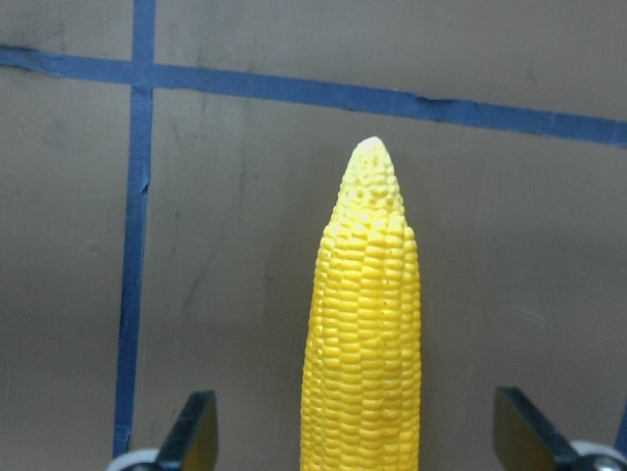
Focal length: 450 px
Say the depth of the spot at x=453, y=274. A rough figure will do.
It's roughly 20 centimetres from the lens.
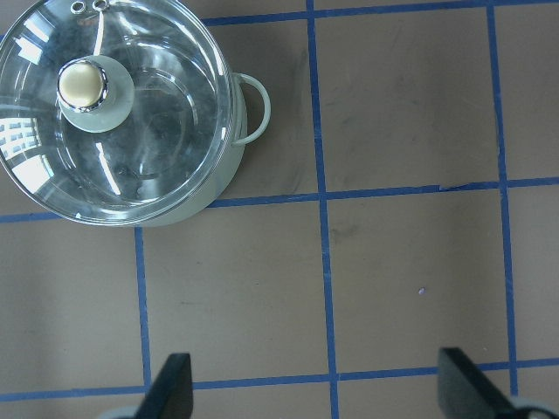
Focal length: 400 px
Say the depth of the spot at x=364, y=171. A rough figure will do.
It's roughly 52 centimetres from the lens.
